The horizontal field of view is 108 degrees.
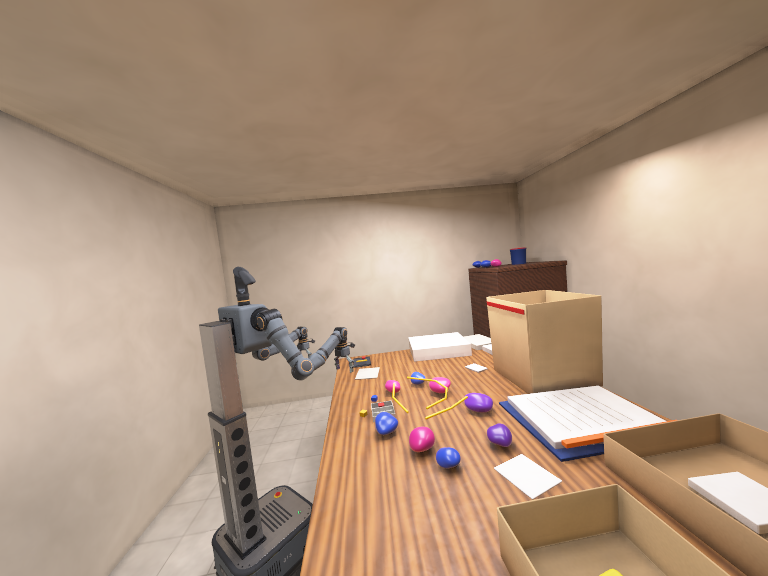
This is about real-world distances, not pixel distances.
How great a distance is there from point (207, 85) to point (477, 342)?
2.669 m

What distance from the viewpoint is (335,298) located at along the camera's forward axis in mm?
3635

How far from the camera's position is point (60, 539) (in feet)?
4.623

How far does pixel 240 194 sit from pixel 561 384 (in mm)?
3353

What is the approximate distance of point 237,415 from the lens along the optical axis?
1.410 metres

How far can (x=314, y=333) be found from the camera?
3.635 meters

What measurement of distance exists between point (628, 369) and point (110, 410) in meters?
3.935

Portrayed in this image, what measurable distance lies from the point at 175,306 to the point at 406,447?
7.710 feet

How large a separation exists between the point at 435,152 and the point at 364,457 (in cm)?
234.6

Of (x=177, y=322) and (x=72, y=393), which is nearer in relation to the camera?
(x=72, y=393)

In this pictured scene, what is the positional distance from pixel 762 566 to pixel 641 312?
2.094m

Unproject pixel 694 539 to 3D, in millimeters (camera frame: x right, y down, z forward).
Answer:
(883, 715, 800)

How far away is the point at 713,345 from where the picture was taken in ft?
6.108

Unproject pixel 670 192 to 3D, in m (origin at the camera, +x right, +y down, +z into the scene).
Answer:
(2.045, -0.682, 2.009)

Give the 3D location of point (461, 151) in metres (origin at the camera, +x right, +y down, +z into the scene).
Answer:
(0.688, -1.212, 2.499)

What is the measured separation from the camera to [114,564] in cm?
167.3

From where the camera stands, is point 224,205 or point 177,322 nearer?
point 177,322

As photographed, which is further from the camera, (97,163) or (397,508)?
(97,163)

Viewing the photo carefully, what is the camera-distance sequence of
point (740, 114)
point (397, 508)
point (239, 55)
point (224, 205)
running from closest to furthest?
point (397, 508)
point (239, 55)
point (740, 114)
point (224, 205)

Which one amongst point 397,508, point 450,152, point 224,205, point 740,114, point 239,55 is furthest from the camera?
point 224,205

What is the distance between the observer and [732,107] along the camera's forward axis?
1646 millimetres

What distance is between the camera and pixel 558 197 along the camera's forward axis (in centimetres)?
307.5

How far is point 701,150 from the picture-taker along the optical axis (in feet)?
5.937
